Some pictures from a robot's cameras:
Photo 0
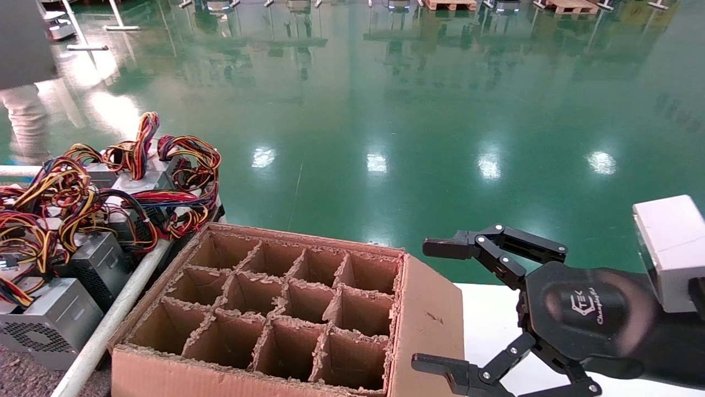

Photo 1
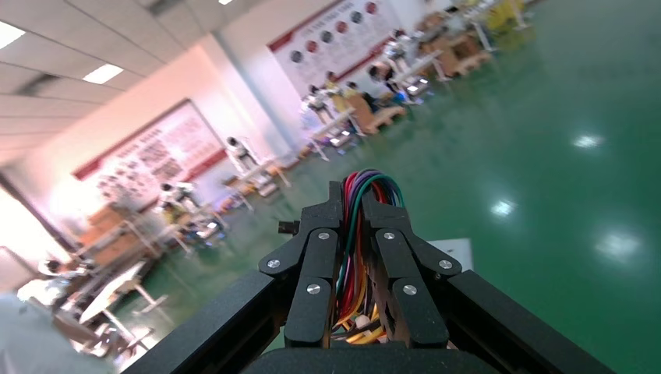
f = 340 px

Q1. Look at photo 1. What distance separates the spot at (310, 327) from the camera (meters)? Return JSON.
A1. {"value_m": 0.081}

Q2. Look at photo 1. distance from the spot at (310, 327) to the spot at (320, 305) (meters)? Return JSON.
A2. {"value_m": 0.008}

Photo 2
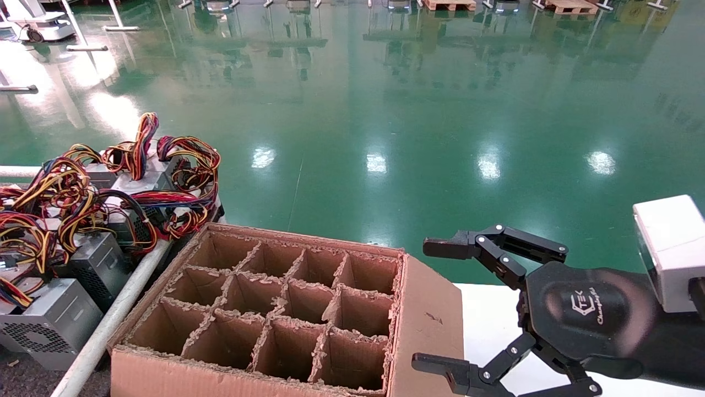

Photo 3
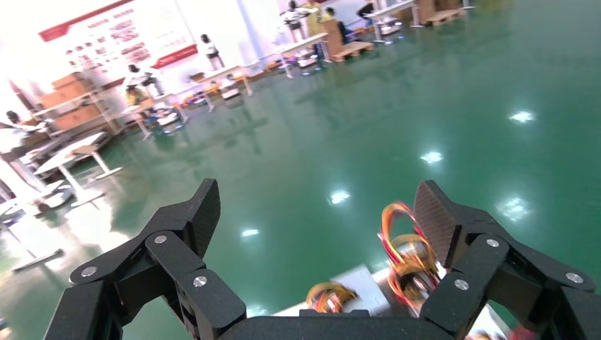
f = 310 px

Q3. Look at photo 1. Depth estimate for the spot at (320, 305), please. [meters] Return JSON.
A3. {"value_m": 0.088}

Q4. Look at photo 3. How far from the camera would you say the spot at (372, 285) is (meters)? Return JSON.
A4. {"value_m": 0.425}

